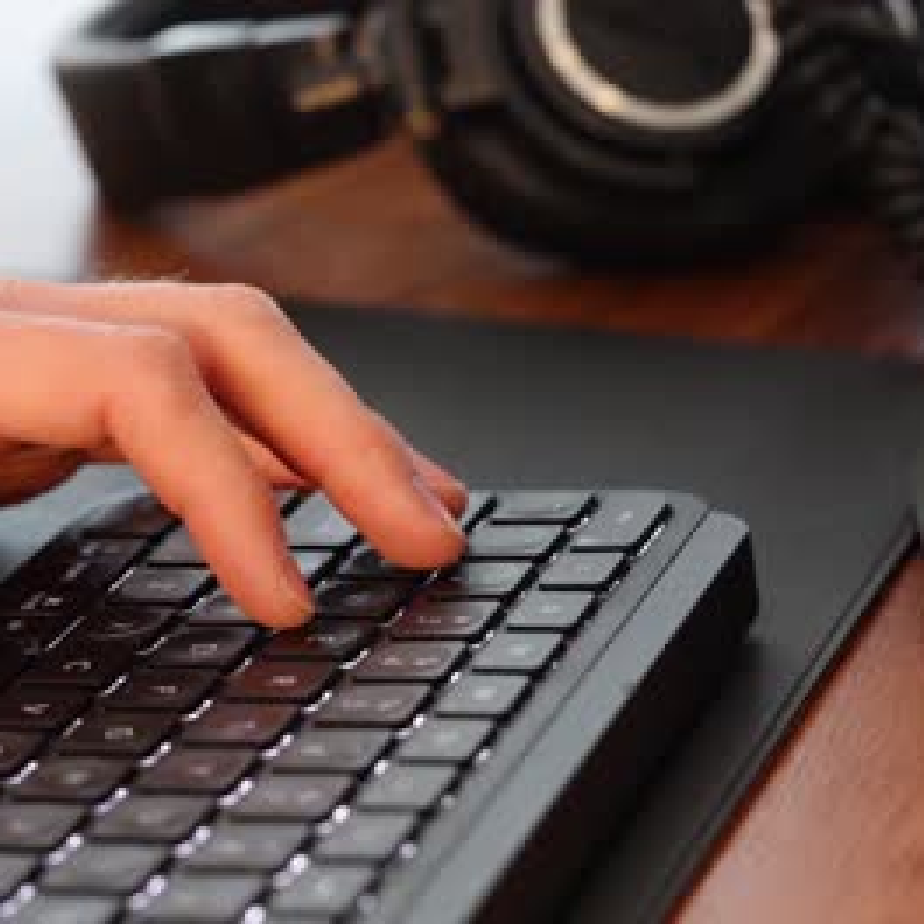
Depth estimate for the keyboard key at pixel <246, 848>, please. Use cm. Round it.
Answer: The camera is 50 cm from the keyboard key at pixel <246, 848>.
